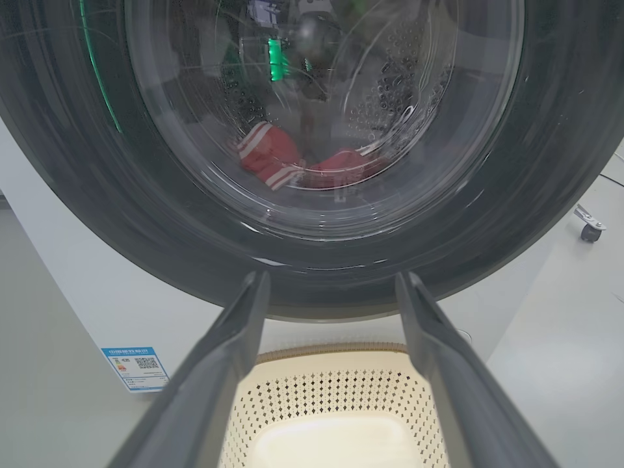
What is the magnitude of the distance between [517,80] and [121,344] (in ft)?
1.652

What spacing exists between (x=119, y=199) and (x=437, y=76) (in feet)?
0.989

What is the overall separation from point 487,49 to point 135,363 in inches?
20.66

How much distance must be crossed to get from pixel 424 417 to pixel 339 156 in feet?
1.151

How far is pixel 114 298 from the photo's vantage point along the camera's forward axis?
1.167ft

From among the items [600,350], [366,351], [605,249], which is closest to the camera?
[366,351]

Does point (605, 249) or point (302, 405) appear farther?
point (605, 249)

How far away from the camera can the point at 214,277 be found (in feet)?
0.975

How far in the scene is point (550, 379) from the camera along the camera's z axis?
50.2 centimetres

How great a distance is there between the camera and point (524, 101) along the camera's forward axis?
24.4 cm

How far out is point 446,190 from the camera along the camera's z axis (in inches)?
11.70

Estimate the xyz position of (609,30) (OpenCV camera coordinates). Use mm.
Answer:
(206, -143, 198)

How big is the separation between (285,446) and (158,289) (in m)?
0.275

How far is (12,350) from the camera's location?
0.548 m

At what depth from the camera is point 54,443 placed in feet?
1.388

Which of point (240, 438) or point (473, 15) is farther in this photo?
point (240, 438)

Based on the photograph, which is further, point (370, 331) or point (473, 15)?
point (370, 331)

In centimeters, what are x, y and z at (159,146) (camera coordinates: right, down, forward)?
(-12.7, -7.2, 27.5)

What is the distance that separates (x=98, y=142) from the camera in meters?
0.244

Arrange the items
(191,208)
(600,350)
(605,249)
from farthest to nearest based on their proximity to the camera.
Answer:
(605,249)
(600,350)
(191,208)

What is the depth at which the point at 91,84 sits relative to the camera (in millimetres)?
231

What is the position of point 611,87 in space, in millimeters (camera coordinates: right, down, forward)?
(221, -110, 212)

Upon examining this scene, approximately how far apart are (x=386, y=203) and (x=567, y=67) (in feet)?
0.590
